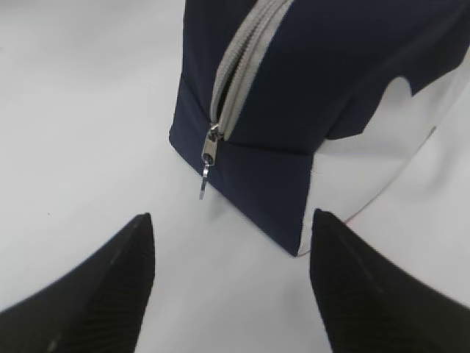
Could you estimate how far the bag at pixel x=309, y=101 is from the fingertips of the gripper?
Looks like 7.4 cm.
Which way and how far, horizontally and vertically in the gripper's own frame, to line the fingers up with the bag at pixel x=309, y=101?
You'd move 3.5 cm right and 3.2 cm up.
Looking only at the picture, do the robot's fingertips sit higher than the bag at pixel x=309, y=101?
No.
